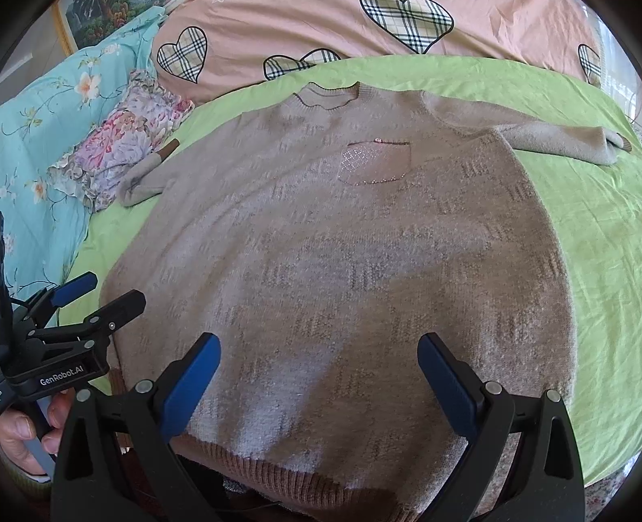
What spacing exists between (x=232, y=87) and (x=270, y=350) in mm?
691

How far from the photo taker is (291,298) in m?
0.173

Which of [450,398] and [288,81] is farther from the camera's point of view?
[288,81]

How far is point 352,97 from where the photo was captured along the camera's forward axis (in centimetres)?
37.1

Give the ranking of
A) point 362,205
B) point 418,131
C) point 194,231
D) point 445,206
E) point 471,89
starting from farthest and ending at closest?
point 471,89
point 418,131
point 194,231
point 362,205
point 445,206

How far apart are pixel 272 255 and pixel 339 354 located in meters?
0.094

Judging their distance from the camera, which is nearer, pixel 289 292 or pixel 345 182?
pixel 289 292

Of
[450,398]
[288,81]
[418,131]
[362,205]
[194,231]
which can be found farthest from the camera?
[288,81]

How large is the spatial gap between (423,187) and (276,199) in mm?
146

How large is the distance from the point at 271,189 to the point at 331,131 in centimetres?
13.7

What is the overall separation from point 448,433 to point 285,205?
232mm

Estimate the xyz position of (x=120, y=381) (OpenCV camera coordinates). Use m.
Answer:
(-0.198, 0.118, 0.164)

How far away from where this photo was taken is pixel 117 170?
464mm

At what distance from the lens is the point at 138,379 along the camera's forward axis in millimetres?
160

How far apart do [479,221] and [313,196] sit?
157 mm

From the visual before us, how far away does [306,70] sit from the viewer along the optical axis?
18.37 inches

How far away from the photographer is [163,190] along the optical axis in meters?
0.363

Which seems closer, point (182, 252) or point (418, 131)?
point (182, 252)

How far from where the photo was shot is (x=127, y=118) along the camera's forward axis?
449 mm

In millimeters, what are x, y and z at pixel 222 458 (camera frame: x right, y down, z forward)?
(-68, 137, 123)

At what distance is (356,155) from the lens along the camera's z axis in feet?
0.873

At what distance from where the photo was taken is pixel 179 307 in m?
0.190

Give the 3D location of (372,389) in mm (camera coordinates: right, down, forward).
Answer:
(30, 73, 127)
